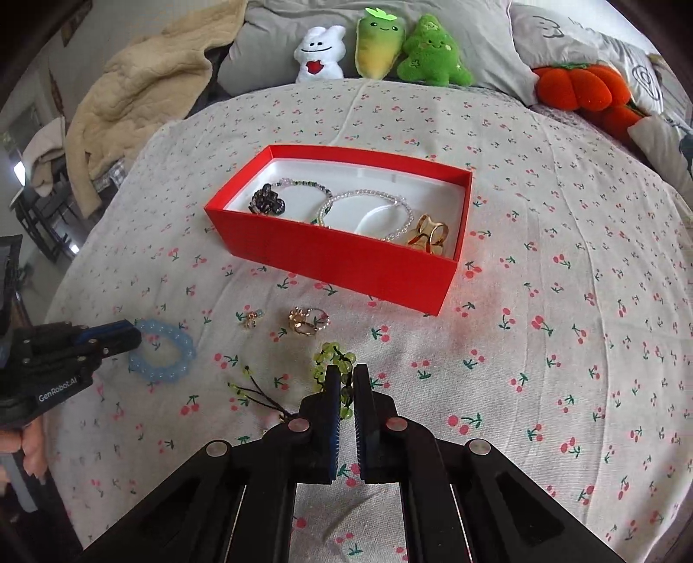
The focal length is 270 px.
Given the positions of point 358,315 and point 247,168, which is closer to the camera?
point 358,315

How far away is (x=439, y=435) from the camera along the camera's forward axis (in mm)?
124

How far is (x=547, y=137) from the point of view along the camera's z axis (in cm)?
24.8

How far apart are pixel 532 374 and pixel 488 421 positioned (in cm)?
4.2

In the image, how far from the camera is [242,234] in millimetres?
178

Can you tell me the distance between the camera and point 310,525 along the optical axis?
0.100m

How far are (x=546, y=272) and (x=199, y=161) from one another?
0.464 meters

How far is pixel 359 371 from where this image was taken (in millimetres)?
111

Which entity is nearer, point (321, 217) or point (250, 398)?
point (250, 398)

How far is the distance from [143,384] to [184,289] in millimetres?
86

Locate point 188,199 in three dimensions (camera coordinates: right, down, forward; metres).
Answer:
(-0.202, -0.133, 0.275)

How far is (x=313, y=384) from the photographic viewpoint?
0.147 m

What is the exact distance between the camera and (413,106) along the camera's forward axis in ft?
0.951

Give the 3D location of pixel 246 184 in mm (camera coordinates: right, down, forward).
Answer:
(-85, -101, 195)

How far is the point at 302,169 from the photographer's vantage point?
202 millimetres

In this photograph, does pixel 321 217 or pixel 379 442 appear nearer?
pixel 379 442

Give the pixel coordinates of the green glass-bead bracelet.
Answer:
[334,353]

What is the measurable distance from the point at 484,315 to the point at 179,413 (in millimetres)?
211
